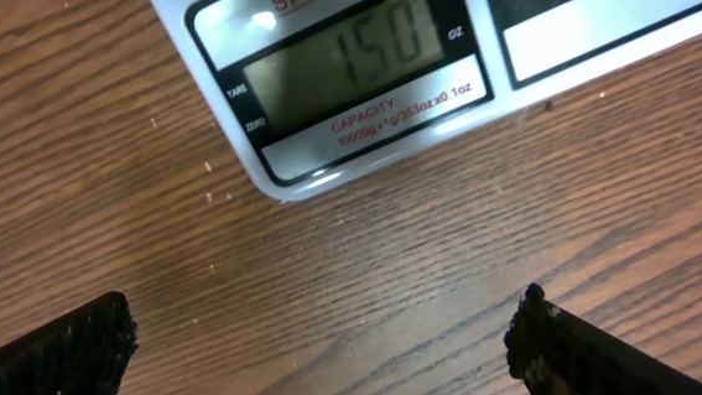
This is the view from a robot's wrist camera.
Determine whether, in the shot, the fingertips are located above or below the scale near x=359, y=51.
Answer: The fingertips appear below the scale near x=359, y=51 in the shot.
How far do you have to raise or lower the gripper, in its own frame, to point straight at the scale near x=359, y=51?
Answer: Go 0.054 meters up.
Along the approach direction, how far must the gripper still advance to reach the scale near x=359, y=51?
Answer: That'd be 0.041 meters.
